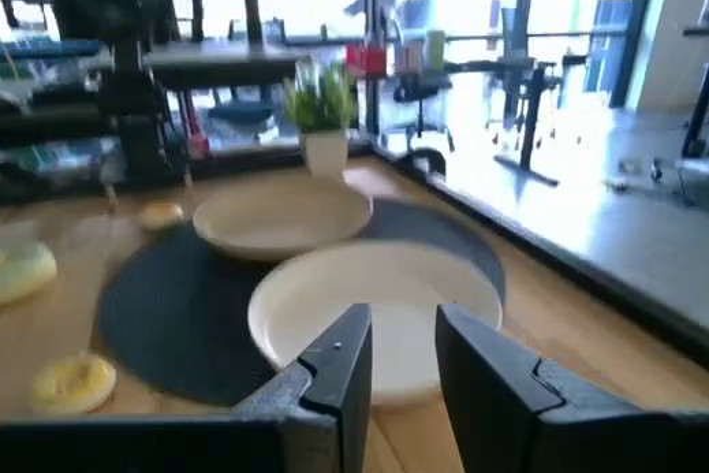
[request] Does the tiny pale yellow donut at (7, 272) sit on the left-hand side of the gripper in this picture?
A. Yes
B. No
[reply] A.
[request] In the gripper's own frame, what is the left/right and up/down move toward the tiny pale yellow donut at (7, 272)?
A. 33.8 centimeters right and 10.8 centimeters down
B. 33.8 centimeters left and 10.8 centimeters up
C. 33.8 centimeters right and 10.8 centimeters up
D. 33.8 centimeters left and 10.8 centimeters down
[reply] D.
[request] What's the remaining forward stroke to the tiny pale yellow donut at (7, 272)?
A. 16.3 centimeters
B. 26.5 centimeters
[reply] B.
